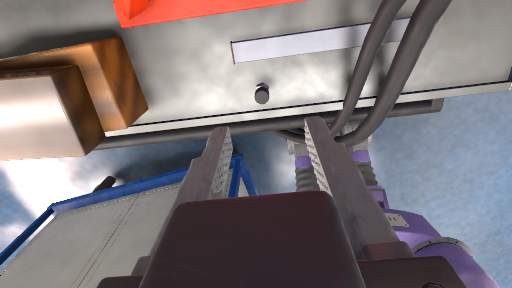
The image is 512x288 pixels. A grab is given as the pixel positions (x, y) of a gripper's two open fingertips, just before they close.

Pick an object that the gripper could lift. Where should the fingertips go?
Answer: [[247, 89], [277, 90]]

